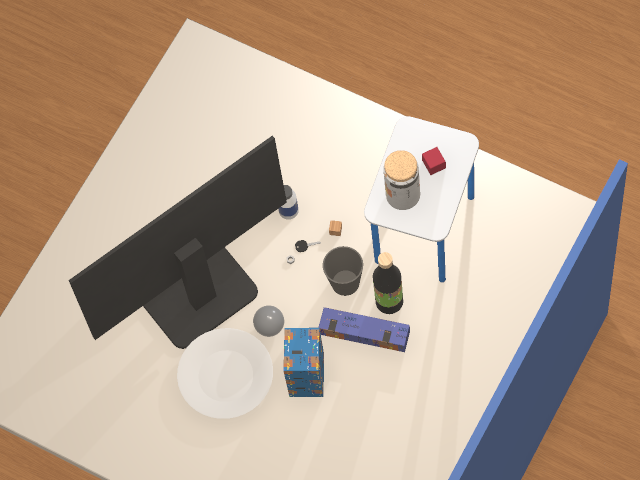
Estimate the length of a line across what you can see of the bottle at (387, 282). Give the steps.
Actual span ≈ 5.8 cm
Endpoints: (373, 284), (401, 281)
Apparent span = √((401 - 373)² + (284 - 281)²) = 28 px
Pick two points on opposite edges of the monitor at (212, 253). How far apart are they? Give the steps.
Actual span ≈ 50.0 cm
Endpoints: (94, 338), (286, 201)
Apparent span = √((286 - 94)² + (338 - 201)²) = 236 px
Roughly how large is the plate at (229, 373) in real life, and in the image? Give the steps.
Actual span ≈ 20.2 cm
Endpoints: (177, 373), (272, 373)
Apparent span = 272 - 177 = 95 px
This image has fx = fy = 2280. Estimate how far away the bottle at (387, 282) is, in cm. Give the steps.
Depth = focal length · actual span / apparent span = 2280 · 5.8 / 28 = 472.3 cm
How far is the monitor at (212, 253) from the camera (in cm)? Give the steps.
Depth = focal length · actual span / apparent span = 2280 · 50.0 / 236 = 483.1 cm
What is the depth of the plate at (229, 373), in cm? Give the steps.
Depth = focal length · actual span / apparent span = 2280 · 20.2 / 95 = 484.8 cm
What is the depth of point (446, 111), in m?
5.759
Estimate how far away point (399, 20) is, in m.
5.873
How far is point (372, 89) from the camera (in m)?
5.798
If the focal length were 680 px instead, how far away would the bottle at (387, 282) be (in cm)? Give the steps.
Depth = focal length · actual span / apparent span = 680 · 5.8 / 28 = 140.9 cm
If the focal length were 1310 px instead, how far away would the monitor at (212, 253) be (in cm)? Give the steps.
Depth = focal length · actual span / apparent span = 1310 · 50.0 / 236 = 277.5 cm
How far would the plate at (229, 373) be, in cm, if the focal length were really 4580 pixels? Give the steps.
Depth = focal length · actual span / apparent span = 4580 · 20.2 / 95 = 973.9 cm
